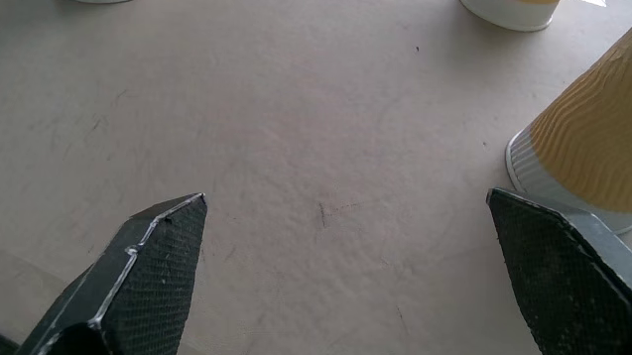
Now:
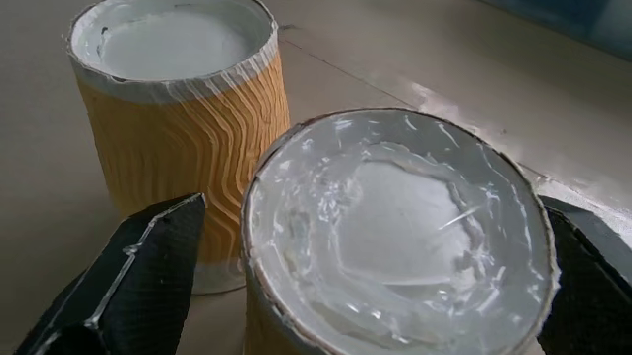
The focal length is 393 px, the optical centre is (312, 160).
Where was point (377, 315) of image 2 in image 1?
out of view
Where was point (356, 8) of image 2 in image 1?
out of view
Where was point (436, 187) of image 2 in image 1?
out of view
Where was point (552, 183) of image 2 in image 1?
out of view
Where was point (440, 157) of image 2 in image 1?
out of view
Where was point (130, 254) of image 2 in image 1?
on the gripper
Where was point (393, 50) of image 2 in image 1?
out of view
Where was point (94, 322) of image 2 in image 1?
on the gripper
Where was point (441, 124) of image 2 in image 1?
out of view
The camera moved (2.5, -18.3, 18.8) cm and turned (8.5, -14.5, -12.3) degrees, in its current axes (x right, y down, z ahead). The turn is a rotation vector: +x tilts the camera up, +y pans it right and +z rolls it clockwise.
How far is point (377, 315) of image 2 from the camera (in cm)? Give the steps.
Same point in image 1: out of view, so can't triangulate
Depth ≈ 5.4 cm
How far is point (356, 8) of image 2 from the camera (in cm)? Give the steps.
Same point in image 1: out of view, so can't triangulate
Depth ≈ 28.2 cm
